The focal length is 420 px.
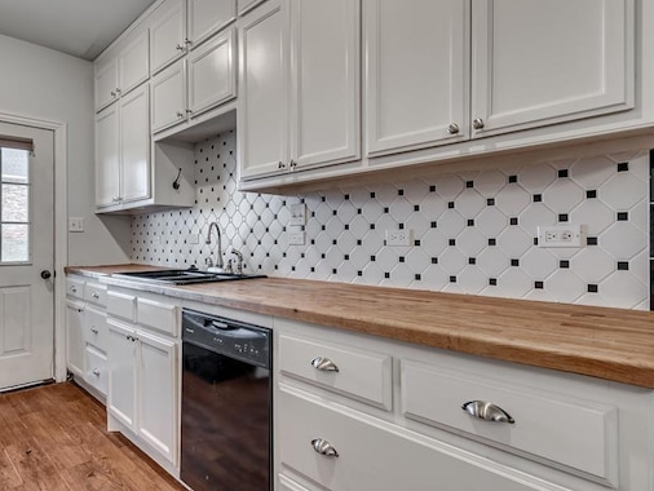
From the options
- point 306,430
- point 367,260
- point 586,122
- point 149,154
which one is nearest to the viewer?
point 586,122

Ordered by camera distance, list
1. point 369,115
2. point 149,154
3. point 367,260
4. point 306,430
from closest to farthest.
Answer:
point 306,430 → point 369,115 → point 367,260 → point 149,154

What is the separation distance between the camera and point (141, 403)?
202 centimetres

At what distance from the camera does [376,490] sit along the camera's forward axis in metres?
1.09

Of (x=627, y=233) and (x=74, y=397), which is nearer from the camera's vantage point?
(x=627, y=233)

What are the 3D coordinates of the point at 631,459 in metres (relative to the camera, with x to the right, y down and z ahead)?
(0.52, 0.37, 0.74)

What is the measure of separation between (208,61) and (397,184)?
122 cm

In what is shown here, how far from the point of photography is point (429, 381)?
985 mm

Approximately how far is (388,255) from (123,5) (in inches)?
94.7

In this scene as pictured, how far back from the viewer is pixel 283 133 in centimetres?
178

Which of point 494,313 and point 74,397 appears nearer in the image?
point 494,313

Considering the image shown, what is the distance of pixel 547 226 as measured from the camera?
1411 mm

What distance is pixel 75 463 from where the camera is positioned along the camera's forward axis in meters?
2.04

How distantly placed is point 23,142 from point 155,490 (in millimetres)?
2726

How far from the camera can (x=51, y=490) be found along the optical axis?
5.95 ft

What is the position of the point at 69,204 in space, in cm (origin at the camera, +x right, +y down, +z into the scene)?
(-211, -33, 329)

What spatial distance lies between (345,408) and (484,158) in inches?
34.6

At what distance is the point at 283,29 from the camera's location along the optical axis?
176 centimetres

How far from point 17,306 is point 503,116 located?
11.4 feet

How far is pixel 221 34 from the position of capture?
2080 mm

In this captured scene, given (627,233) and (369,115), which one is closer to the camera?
(627,233)

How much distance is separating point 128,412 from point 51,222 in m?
1.89

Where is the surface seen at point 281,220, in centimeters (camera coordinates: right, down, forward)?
(-26, -14, 228)
